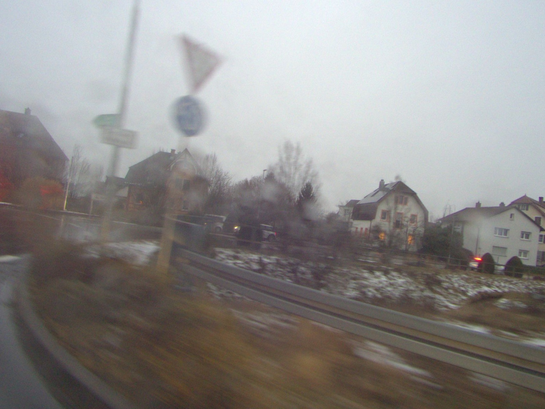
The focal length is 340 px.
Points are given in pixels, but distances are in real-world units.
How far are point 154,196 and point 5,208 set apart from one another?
40.6 ft

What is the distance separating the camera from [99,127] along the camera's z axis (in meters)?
5.96

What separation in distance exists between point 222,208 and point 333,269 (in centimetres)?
2484

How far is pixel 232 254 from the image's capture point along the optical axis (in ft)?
43.7

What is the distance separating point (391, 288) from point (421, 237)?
33.8m

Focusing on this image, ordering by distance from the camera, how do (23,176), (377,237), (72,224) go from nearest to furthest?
(72,224)
(377,237)
(23,176)

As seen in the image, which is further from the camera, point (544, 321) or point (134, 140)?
point (544, 321)

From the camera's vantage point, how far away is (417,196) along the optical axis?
5013cm

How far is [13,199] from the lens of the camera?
23945mm

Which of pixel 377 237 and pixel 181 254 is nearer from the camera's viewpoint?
pixel 181 254

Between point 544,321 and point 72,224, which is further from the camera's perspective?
point 72,224

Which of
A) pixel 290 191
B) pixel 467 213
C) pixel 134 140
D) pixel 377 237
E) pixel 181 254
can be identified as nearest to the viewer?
pixel 181 254

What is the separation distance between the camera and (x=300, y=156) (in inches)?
742

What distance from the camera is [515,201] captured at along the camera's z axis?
63556 millimetres

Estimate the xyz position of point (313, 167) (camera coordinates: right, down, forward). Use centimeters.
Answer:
(227, -195, 1849)

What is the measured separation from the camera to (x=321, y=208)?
63.3ft

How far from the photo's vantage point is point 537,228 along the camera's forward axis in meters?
52.4

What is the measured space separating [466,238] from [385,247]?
40.4 metres

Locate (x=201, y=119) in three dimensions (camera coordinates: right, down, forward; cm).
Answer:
(-110, -127, 530)

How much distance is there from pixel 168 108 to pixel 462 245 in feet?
165

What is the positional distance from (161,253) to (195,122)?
329cm

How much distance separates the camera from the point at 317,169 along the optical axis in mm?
18701

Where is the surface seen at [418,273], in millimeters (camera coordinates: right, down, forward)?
(8281, 3774, 18937)
